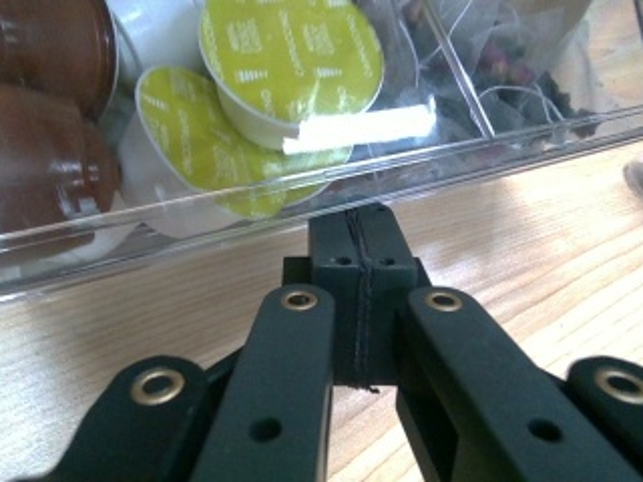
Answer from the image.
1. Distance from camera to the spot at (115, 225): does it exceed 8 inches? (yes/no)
No
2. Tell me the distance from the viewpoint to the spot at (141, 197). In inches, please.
Approximately 4.2 inches
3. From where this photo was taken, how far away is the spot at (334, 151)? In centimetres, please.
Approximately 12.5 centimetres
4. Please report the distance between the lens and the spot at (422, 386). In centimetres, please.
Approximately 7.6 centimetres
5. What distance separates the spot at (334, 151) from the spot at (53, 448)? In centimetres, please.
Approximately 12.8 centimetres
